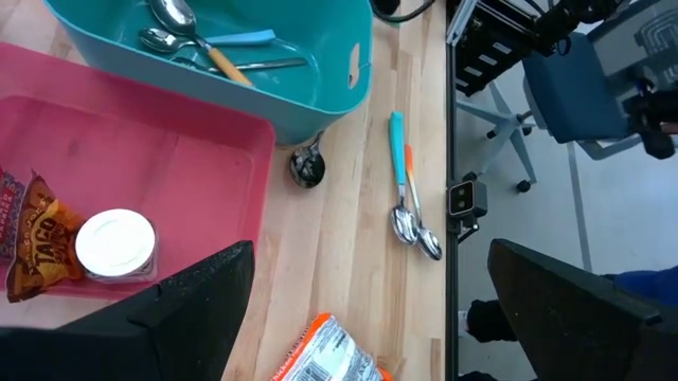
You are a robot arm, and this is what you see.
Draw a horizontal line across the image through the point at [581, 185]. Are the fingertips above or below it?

below

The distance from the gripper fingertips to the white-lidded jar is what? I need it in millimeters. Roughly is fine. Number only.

190

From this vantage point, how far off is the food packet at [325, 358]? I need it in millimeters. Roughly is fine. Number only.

327

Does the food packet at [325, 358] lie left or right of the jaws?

left

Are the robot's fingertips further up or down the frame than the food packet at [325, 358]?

up

